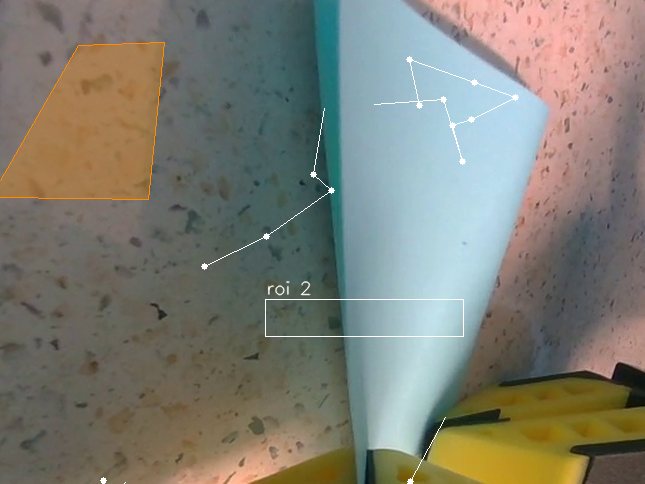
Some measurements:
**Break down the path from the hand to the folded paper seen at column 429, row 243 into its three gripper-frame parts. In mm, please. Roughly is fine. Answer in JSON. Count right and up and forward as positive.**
{"right_mm": 15, "up_mm": 29, "forward_mm": 45}

